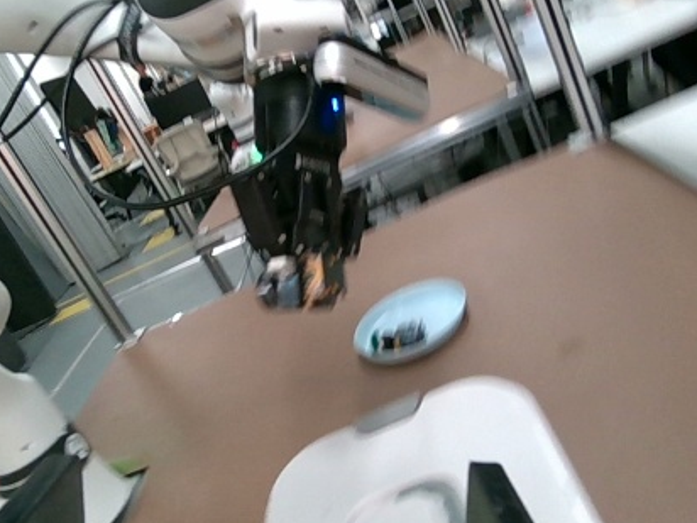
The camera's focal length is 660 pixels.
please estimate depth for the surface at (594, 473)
25.1 inches

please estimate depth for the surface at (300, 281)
21.5 inches

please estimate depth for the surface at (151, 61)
24.1 inches

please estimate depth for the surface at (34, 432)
33.2 inches

